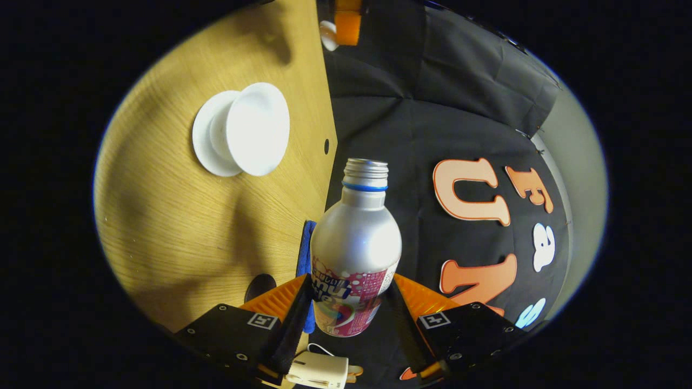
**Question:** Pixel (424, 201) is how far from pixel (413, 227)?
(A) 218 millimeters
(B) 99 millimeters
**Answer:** (B) 99 millimeters

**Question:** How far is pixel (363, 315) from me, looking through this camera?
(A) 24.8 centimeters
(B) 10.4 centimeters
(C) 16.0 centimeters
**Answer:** (B) 10.4 centimeters

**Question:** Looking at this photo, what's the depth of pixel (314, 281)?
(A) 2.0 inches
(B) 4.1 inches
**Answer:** (B) 4.1 inches

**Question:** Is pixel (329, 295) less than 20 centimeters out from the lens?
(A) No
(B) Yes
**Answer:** (B) Yes

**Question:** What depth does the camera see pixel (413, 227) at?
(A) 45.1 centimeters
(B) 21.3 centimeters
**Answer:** (A) 45.1 centimeters

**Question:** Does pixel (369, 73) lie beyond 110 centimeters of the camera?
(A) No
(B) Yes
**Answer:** (A) No

